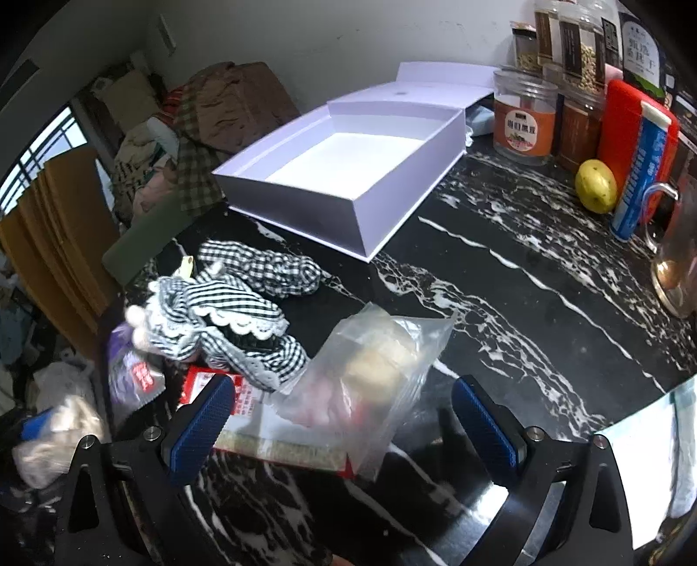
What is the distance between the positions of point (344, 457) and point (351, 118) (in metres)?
0.418

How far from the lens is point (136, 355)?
0.146 m

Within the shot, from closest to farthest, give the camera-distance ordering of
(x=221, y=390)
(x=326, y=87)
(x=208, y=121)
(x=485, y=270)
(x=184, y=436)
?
(x=184, y=436) < (x=221, y=390) < (x=485, y=270) < (x=208, y=121) < (x=326, y=87)

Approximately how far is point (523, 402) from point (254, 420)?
0.538 ft

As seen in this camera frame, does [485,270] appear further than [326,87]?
No

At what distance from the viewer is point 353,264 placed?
0.209 metres

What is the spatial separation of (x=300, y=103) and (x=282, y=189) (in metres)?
0.847

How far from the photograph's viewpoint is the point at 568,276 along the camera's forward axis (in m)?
0.154

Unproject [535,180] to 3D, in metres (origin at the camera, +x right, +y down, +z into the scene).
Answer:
(0.216, -0.132, 0.225)

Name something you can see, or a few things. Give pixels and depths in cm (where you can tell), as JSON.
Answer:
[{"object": "lemon", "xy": [596, 185]}, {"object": "open white box", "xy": [392, 209], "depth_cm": 20.3}, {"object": "black marble table", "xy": [501, 283], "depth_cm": 16.8}, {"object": "black-and-white gingham cloth", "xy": [244, 304], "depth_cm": 13.6}, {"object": "red canister", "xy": [631, 122]}, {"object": "purple packet", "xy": [130, 370], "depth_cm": 14.1}]

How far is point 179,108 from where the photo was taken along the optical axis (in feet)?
1.768

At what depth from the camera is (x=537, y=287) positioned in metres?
0.158

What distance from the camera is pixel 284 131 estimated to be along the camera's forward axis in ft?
1.043

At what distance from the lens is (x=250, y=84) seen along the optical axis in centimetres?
62.6

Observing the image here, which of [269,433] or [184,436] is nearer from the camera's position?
[184,436]

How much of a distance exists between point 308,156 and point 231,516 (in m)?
0.409

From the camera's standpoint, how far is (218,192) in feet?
2.312

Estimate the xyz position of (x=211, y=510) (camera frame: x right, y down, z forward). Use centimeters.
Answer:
(-8.6, 13.9, 11.7)
